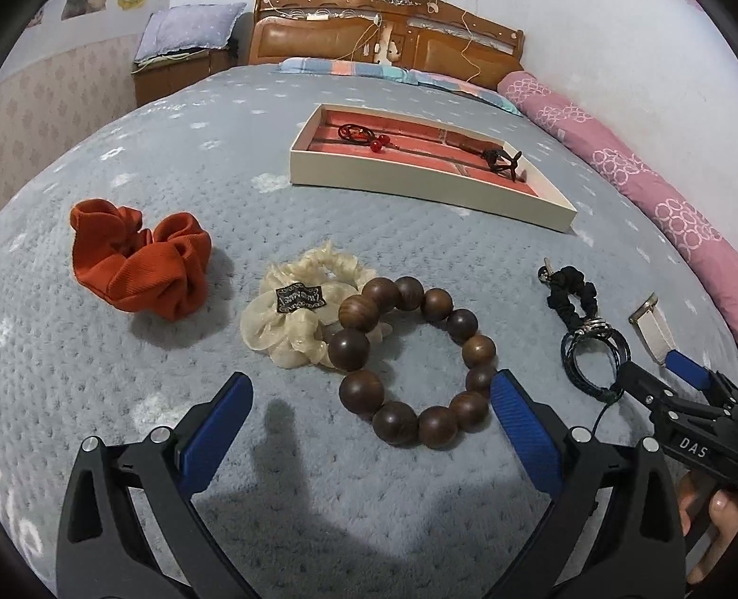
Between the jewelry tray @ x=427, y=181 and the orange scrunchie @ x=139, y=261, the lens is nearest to the orange scrunchie.
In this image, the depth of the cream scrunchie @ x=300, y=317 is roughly 139 mm.
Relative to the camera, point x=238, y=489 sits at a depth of 94 mm.
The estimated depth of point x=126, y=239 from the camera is 124 mm.
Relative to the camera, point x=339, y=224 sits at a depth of 225 mm.
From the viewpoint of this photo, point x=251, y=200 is 231 mm away.
